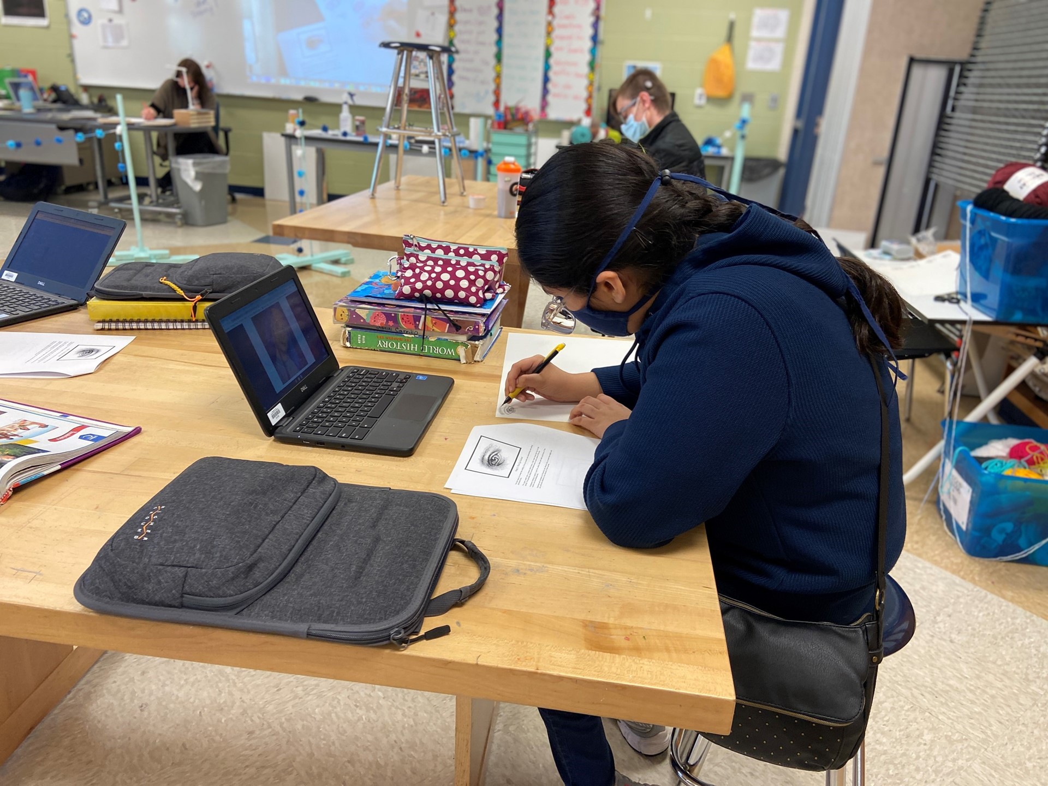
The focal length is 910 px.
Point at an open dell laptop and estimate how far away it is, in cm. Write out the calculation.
Location: (314, 376)
Endpoints: (209, 307), (417, 441)
Apparent span = sqrt((417 - 209)**2 + (441 - 307)**2) = 247 px
Actual span ~ 34.9 cm
Distance from the camera = focal length * actual span / apparent span = 910 * 34.9 / 247 = 128.6 cm
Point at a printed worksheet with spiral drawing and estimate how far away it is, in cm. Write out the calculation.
Location: (524, 464)
Endpoints: (455, 463), (589, 465)
Apparent span = sqrt((589 - 455)**2 + (465 - 463)**2) = 134 px
Actual span ~ 17.8 cm
Distance from the camera = focal length * actual span / apparent span = 910 * 17.8 / 134 = 120.9 cm
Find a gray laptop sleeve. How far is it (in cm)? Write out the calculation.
Location: (281, 554)
Endpoints: (99, 551), (488, 564)
Apparent span = sqrt((488 - 99)**2 + (564 - 551)**2) = 389 px
Actual span ~ 40.3 cm
Distance from the camera = focal length * actual span / apparent span = 910 * 40.3 / 389 = 94.3 cm
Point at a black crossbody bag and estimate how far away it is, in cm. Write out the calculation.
Location: (806, 668)
Endpoints: (772, 762), (875, 363)
Apparent span = sqrt((875 - 772)**2 + (762 - 363)**2) = 412 px
Actual span ~ 49.3 cm
Distance from the camera = focal length * actual span / apparent span = 910 * 49.3 / 412 = 108.9 cm
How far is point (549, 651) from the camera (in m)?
0.906
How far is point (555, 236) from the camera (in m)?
1.143
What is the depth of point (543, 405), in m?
1.400
